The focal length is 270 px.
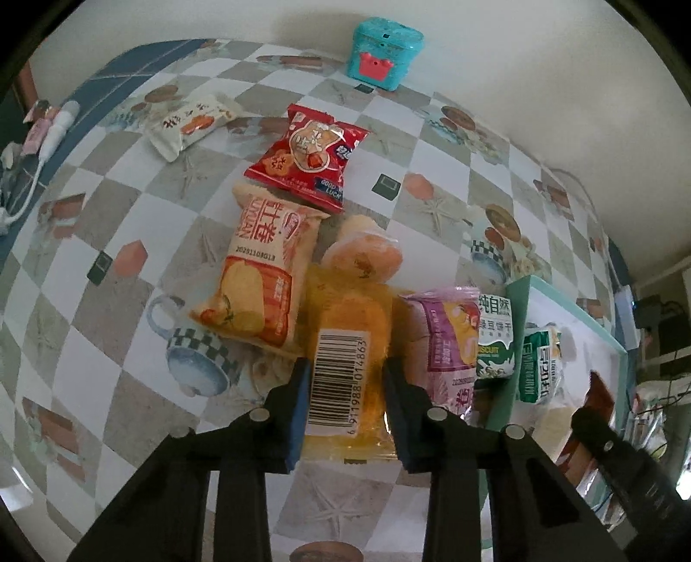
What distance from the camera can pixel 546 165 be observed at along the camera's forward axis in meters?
0.312

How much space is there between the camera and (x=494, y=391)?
0.173m

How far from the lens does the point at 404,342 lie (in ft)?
0.434

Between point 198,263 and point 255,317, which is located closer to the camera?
point 255,317

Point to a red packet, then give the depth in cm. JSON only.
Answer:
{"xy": [309, 157], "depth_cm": 16.1}

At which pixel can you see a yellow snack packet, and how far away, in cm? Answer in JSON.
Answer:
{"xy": [349, 320], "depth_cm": 12.7}

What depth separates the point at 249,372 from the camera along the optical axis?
0.146 meters

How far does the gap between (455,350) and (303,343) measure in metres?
0.079

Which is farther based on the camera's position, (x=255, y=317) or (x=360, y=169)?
(x=360, y=169)

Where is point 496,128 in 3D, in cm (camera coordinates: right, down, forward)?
(23.0, -25.6, 29.4)

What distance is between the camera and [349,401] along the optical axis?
4.42 inches

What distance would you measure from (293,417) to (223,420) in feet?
0.283

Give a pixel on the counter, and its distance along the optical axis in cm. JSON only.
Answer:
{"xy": [129, 208], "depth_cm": 15.2}

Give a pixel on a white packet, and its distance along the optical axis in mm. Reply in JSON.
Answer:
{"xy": [190, 123], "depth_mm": 163}

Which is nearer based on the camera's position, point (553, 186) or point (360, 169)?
point (360, 169)

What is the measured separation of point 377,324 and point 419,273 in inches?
3.18

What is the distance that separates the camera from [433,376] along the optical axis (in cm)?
12.5

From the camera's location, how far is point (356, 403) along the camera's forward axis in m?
0.112

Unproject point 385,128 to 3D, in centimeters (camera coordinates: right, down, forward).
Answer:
(4.3, -17.5, 23.3)

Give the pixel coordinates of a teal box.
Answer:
(385, 52)

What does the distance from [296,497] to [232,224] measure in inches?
7.31

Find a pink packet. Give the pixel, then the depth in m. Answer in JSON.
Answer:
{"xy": [449, 342], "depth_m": 0.125}

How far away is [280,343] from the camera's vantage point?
5.22 inches
